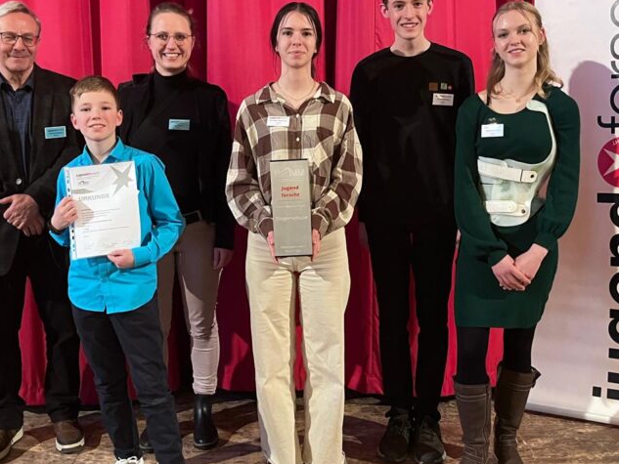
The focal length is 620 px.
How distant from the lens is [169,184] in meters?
2.03

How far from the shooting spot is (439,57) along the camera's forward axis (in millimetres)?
2077

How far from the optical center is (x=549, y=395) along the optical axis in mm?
2611

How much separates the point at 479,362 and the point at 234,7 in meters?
1.67

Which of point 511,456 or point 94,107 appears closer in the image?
point 94,107

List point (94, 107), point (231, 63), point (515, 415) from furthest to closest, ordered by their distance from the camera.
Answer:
point (231, 63)
point (515, 415)
point (94, 107)

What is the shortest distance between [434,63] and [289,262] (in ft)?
2.75

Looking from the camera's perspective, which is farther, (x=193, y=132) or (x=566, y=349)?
(x=566, y=349)

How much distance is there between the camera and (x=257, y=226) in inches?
74.1

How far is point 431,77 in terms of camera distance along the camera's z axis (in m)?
2.06

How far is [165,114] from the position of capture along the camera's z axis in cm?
214

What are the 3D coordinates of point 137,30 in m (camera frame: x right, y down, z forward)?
(-0.74, -0.87, 2.55)

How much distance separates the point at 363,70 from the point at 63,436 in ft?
5.69

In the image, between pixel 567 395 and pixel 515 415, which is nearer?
pixel 515 415

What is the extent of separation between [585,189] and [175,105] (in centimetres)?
161

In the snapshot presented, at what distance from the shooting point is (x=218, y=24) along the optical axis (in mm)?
2527

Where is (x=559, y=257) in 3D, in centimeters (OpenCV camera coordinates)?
(100, 10, 253)

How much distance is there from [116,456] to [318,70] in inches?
63.5

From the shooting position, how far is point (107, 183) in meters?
1.79

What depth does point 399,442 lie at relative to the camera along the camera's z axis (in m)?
2.25

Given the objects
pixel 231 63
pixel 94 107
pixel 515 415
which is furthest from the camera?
pixel 231 63

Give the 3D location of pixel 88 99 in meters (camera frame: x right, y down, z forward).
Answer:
(-0.66, -0.40, 1.78)

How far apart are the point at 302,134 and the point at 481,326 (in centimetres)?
82
